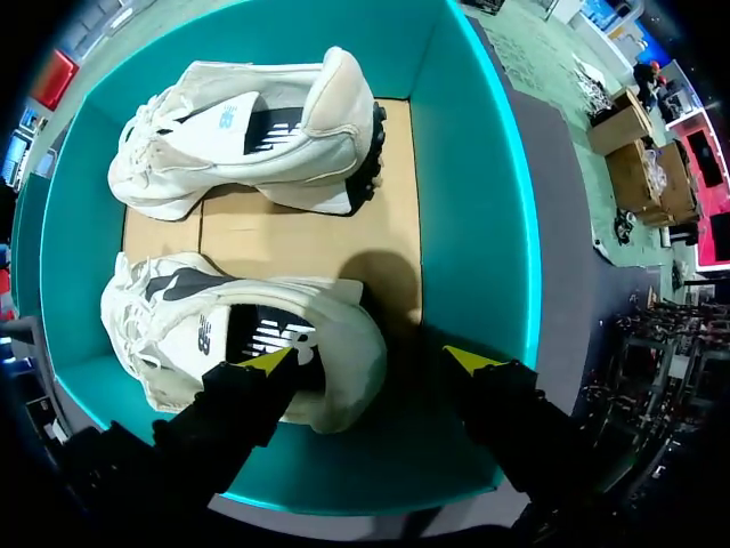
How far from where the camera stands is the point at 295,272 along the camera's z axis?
198 mm

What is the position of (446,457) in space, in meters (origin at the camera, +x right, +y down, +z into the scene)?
(0.044, 0.112, 0.100)

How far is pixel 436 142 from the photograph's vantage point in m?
0.15

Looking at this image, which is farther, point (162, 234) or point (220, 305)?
point (162, 234)

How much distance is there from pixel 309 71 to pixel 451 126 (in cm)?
9.7

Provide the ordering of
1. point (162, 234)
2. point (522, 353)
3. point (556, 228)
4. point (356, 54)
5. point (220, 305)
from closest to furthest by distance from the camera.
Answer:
point (522, 353), point (220, 305), point (356, 54), point (162, 234), point (556, 228)

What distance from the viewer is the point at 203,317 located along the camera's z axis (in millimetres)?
108

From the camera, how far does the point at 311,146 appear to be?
111 millimetres

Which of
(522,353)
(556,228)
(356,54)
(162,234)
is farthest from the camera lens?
(556,228)

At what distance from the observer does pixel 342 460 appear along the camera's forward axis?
0.10 m

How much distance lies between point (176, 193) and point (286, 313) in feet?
0.42

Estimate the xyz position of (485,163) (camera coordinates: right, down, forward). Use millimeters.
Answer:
(53, -46, 96)

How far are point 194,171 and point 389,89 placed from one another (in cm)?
19.2

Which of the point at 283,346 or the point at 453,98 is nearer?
the point at 453,98

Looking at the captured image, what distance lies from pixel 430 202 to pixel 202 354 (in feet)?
0.61

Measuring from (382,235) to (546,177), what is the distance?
0.760 ft

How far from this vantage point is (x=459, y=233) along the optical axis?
13.2 centimetres

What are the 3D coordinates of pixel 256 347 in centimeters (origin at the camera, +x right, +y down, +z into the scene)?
(-7.9, 5.9, 14.8)

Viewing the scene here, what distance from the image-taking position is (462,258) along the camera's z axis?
128mm

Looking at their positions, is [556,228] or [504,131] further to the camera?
[556,228]

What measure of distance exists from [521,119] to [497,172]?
262 mm

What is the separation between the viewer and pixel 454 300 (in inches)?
5.47

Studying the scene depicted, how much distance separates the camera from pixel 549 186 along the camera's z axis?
23.2 centimetres
